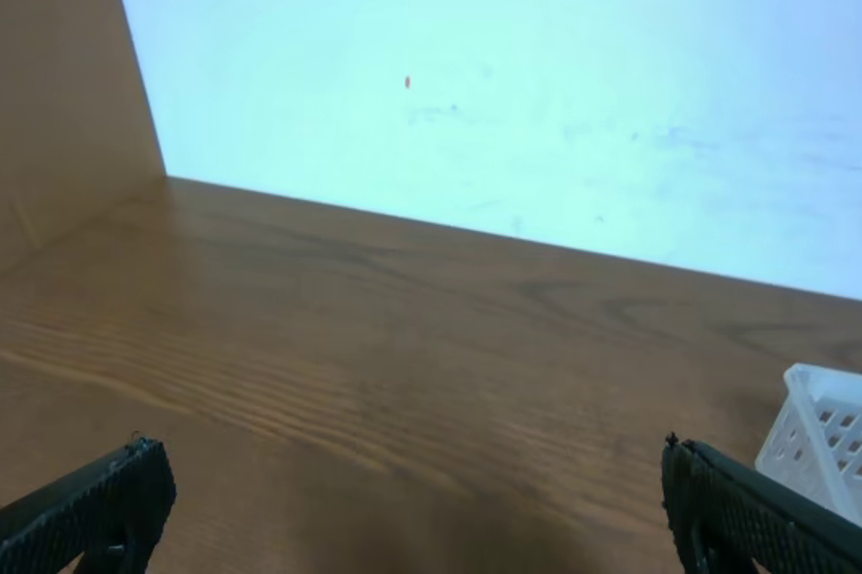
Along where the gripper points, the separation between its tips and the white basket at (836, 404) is 20 cm.
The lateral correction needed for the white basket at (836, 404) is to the right.
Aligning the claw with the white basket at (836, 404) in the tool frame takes 28 cm to the right and 15 cm down.
